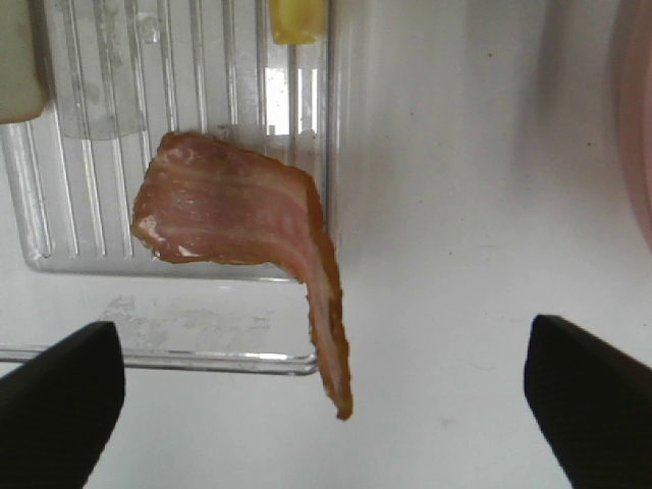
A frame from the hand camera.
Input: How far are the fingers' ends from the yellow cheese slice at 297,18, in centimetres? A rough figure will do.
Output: roughly 10 centimetres
